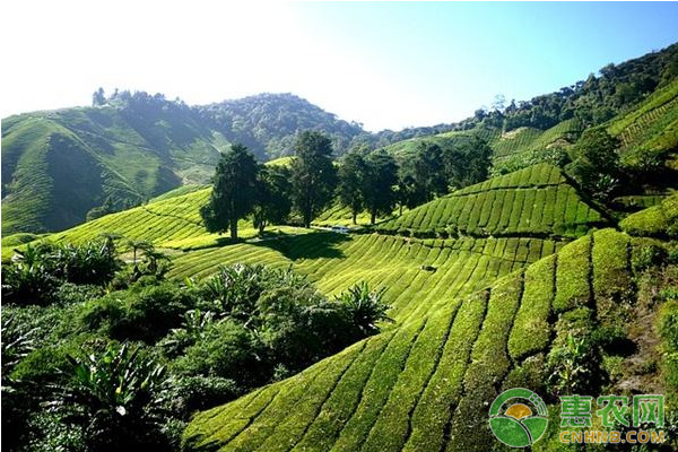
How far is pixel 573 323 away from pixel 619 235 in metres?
5.66

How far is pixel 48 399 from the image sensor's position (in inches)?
701

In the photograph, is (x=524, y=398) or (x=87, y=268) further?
(x=87, y=268)

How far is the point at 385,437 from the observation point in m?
14.4

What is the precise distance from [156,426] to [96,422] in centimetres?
195

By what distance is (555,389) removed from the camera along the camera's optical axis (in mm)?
14109

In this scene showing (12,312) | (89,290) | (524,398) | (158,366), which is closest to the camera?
(524,398)

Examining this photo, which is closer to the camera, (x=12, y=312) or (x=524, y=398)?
(x=524, y=398)

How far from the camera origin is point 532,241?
177 feet

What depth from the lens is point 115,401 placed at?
50.9 ft

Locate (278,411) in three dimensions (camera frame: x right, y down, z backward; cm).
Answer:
(-220, 677, -1675)

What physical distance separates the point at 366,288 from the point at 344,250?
35064 millimetres

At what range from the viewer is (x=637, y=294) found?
15977 millimetres

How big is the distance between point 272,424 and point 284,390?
1.91 meters

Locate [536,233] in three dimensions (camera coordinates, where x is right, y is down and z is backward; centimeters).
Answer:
(2354, 88, -5491)

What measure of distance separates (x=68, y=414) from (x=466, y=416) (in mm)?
13619

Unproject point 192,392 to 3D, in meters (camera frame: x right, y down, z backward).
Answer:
(-6.03, 6.86, -18.94)

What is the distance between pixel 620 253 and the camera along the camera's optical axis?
58.2 feet

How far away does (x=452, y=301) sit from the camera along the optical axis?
67.7ft

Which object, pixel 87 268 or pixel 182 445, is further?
pixel 87 268

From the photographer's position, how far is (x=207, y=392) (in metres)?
19.1

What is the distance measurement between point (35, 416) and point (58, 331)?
32.1 feet

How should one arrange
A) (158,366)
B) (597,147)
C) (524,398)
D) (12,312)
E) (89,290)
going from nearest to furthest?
(524,398) → (158,366) → (12,312) → (89,290) → (597,147)
